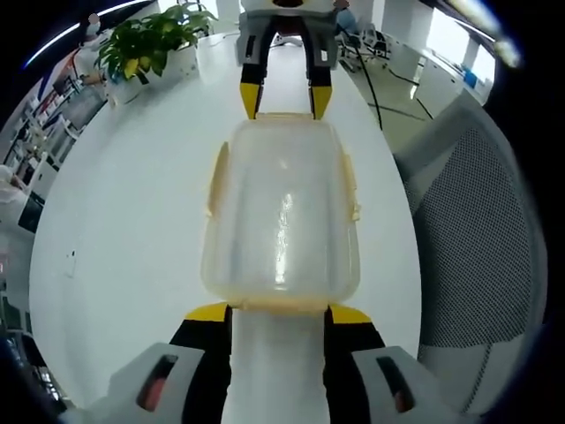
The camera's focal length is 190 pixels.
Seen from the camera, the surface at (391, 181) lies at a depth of 23.0 cm.
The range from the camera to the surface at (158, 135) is 29.9 cm.
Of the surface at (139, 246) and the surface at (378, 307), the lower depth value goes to the surface at (378, 307).
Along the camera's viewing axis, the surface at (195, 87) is 38.1 cm out.
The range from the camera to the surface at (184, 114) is 32.2 cm.
